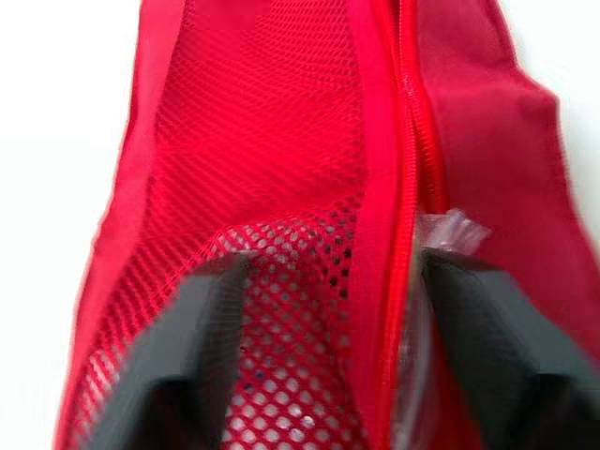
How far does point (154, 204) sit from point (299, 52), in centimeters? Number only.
7.9
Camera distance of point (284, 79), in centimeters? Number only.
14.0
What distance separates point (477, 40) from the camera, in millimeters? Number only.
128
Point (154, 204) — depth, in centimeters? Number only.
12.8
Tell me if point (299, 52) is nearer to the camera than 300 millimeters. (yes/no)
yes
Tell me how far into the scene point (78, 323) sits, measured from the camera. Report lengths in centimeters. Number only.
11.8
